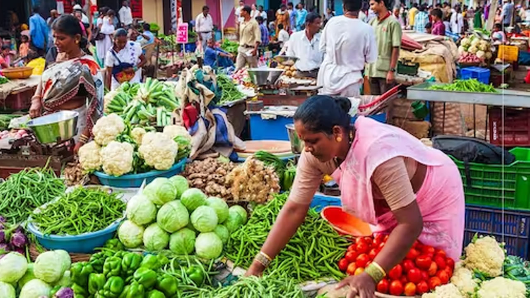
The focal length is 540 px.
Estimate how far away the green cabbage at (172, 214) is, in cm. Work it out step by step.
Opposite edges: (157, 224), (187, 209)
True size ~ 18.9 cm
Size in the image = sqrt((187 - 157)**2 + (224 - 209)**2) = 34 px
Distance = focal length * true size / size in the image = 540 * 18.9 / 34 = 300.2 cm
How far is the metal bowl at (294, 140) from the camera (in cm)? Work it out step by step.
Opposite edges: (291, 123), (298, 153)
True size ~ 25.1 cm
Size in the image = sqrt((298 - 291)**2 + (153 - 123)**2) = 31 px
Distance = focal length * true size / size in the image = 540 * 25.1 / 31 = 437.2 cm
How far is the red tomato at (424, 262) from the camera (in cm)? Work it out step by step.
Opposite edges: (415, 262), (432, 262)
True size ~ 8.1 cm
Size in the image = 432 - 415 = 17 px
Distance = focal length * true size / size in the image = 540 * 8.1 / 17 = 257.3 cm
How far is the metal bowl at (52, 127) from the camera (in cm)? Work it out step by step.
Opposite edges: (28, 127), (78, 113)
True size ~ 38.3 cm
Size in the image = sqrt((78 - 28)**2 + (127 - 113)**2) = 52 px
Distance = focal length * true size / size in the image = 540 * 38.3 / 52 = 397.7 cm
